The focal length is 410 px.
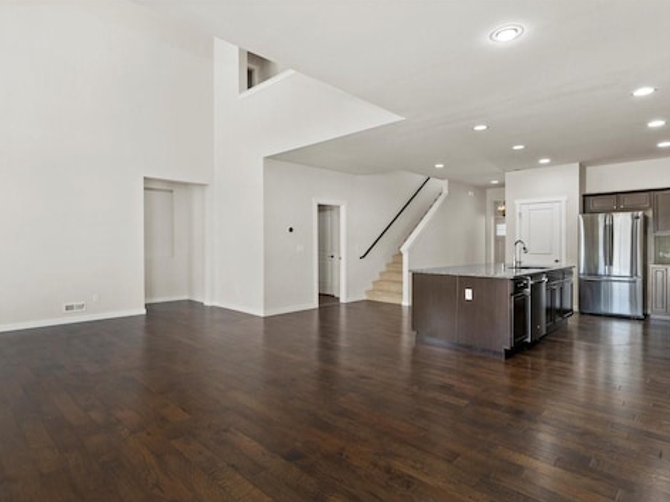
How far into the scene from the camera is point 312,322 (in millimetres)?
6358

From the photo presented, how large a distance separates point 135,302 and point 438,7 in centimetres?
667

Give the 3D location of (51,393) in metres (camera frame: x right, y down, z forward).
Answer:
(-2.39, 1.20, 3.44)

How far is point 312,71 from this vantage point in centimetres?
340

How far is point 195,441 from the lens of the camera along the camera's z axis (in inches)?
102

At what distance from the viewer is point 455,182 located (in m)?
9.91

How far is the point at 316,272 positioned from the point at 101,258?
144 inches

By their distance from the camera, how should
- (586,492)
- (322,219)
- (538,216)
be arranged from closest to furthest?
(586,492), (538,216), (322,219)

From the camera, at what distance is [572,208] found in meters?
7.21

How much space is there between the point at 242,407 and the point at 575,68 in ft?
12.6

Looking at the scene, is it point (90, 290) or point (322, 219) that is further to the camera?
point (322, 219)

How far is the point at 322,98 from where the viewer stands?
5552mm

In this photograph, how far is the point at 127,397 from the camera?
3.33 meters

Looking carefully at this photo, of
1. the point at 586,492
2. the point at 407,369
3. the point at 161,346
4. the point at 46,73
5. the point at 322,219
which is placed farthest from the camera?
the point at 322,219

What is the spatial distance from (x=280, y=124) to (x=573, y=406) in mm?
5276

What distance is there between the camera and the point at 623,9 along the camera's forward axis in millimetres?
2483

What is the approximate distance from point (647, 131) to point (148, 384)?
6434mm

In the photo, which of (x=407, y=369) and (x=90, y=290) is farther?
(x=90, y=290)

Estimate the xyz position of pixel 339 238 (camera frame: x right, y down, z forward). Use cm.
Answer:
(9, -27, 854)

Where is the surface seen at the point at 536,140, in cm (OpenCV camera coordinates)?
(280, -154, 560)

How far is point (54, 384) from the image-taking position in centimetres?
365

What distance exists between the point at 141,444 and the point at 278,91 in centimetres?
540
